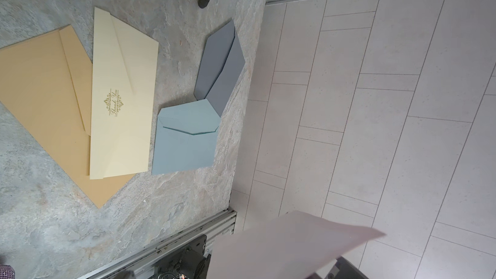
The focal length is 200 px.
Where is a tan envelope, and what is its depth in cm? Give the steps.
Pixel: (124, 50)
Endpoints: (92, 93), (154, 95)
Span in pixels = √((154 − 92)² + (95 − 93)²) = 62 px
Actual span ≈ 10.1 cm
Distance = focal length × actual span / span in pixels = 200 × 10.1 / 62 = 32.6 cm
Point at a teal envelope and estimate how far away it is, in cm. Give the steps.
Pixel: (185, 144)
Endpoints: (183, 170), (190, 102)
Span in pixels = √((190 − 183)² + (170 − 102)²) = 68 px
Actual span ≈ 14.9 cm
Distance = focal length × actual span / span in pixels = 200 × 14.9 / 68 = 43.8 cm
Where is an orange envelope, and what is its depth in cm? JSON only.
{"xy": [36, 74], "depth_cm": 23.5}
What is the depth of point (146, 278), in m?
0.466
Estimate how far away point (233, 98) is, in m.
0.610
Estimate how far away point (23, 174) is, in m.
0.246
